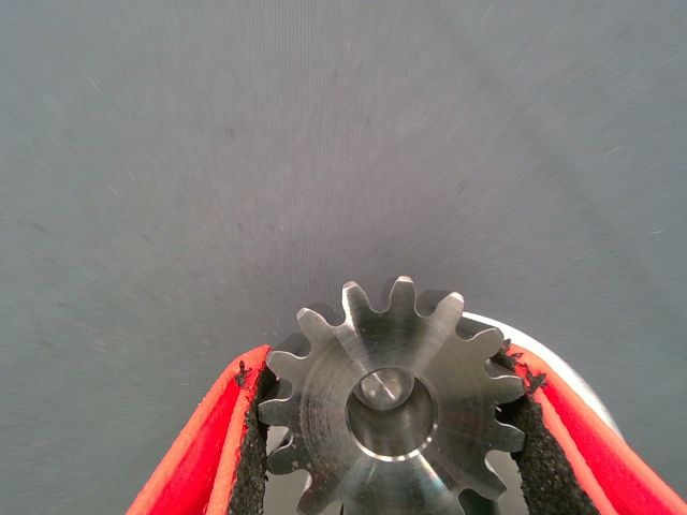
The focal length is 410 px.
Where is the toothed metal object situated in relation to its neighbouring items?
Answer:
Between the red gripper fingers
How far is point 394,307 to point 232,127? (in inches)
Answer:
3.7 in.
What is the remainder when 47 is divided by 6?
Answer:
The remainder is 5
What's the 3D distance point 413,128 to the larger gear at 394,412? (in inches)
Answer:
3.7 in.
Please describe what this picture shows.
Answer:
The picture shows a metal gear with a round central hole positioned between two red gripper fingers with black padding, above a plain grey surface.
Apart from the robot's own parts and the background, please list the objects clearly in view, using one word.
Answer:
Gear
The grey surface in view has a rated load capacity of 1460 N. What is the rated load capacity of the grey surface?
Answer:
The rated load capacity of the grey surface is 1460 N.
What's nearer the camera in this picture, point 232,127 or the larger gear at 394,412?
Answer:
The larger gear at 394,412.
